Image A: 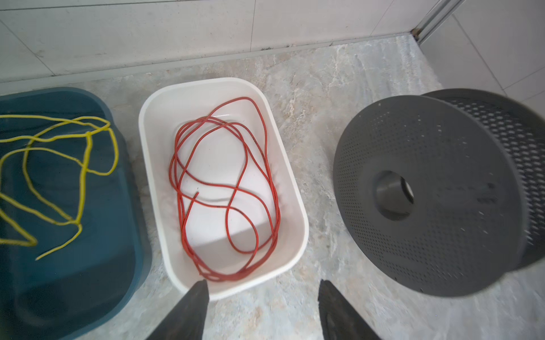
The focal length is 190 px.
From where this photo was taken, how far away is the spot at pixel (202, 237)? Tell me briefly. Depth: 0.264 metres.
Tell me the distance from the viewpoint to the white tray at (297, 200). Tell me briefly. 0.237 metres or so.
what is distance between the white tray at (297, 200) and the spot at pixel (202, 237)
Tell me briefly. About 0.139 metres apart.
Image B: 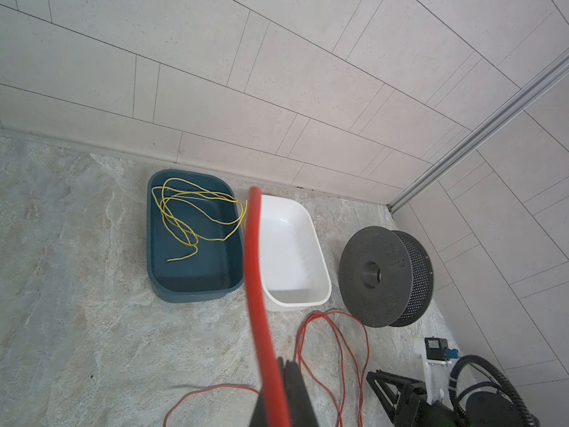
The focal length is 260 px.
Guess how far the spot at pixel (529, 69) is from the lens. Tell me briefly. The spot at pixel (529, 69) sits about 0.670 metres away.
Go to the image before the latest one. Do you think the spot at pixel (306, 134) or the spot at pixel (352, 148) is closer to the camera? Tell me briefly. It's the spot at pixel (352, 148).
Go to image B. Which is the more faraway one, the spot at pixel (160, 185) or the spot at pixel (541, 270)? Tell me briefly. The spot at pixel (541, 270) is farther.
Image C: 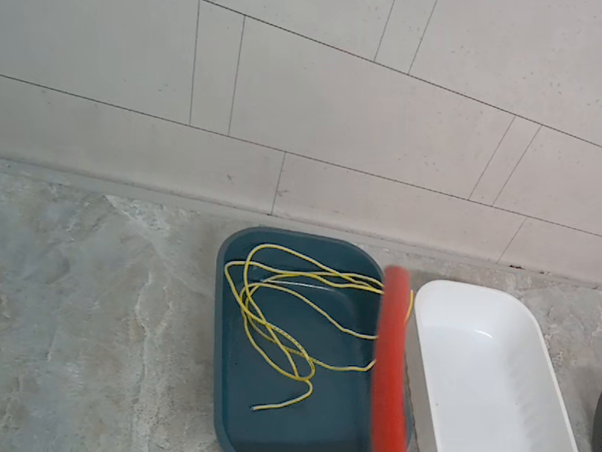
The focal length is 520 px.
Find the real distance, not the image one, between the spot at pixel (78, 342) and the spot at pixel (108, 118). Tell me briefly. Around 0.221 metres.
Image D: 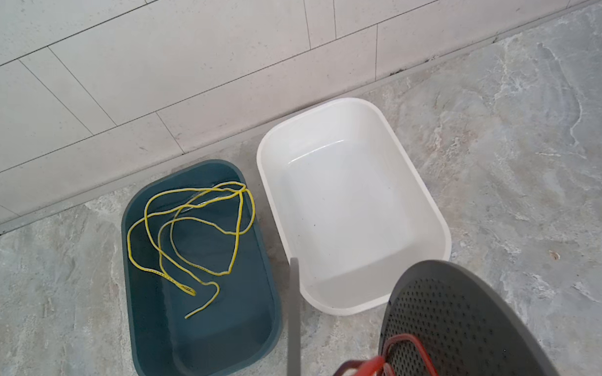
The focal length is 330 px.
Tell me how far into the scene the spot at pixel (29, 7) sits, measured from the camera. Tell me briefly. Depth: 0.351 metres.
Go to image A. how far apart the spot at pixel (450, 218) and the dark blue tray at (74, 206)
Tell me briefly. About 0.409 metres.
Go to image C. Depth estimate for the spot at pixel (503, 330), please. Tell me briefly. Around 0.588 metres.
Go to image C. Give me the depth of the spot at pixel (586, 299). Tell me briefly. About 0.706 metres from the camera.
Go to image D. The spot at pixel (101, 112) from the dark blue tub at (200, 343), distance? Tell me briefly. Approximately 0.323 metres.
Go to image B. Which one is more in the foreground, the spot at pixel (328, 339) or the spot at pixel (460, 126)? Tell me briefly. The spot at pixel (328, 339) sits closer.
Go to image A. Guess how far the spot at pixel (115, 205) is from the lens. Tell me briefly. 0.251 metres from the camera.
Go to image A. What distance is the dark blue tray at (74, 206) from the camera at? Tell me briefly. Looks like 0.243 metres.
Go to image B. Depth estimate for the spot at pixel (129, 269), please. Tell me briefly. I'd estimate 0.423 metres.
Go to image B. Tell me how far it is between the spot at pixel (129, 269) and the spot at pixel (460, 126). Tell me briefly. About 0.913 metres apart.
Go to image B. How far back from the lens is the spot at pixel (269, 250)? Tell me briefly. Depth: 0.585 metres.
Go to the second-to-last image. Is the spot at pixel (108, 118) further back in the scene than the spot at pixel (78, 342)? yes
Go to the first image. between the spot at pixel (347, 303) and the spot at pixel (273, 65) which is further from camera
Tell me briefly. the spot at pixel (273, 65)
